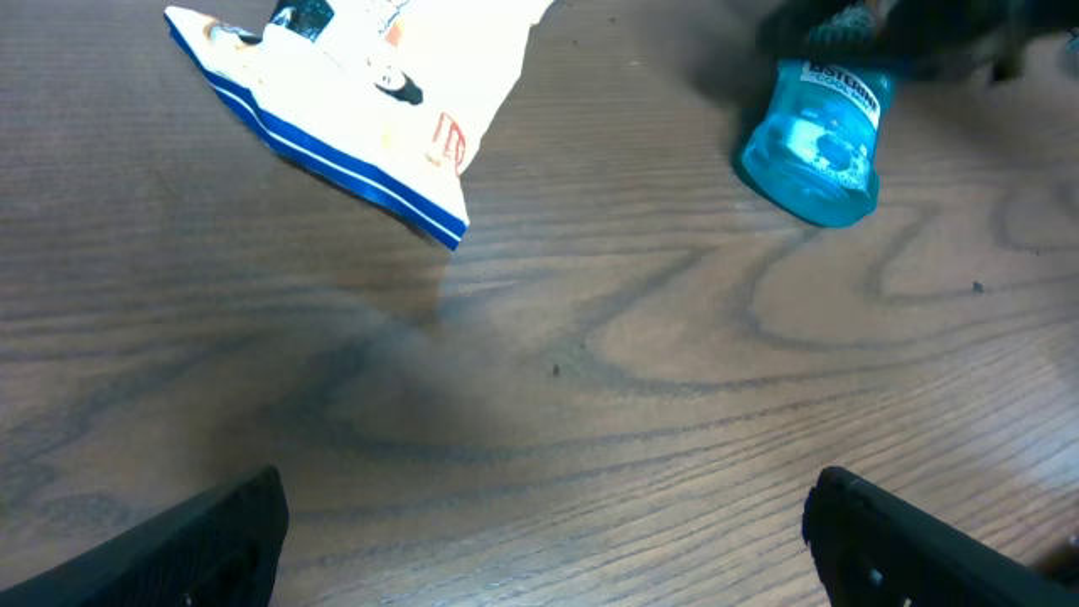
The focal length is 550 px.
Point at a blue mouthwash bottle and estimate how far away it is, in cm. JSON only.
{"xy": [811, 149], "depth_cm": 28.4}
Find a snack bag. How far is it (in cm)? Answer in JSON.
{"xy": [368, 83], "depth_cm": 18.8}
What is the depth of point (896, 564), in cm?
7.3
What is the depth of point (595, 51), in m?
0.323
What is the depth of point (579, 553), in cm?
21.3
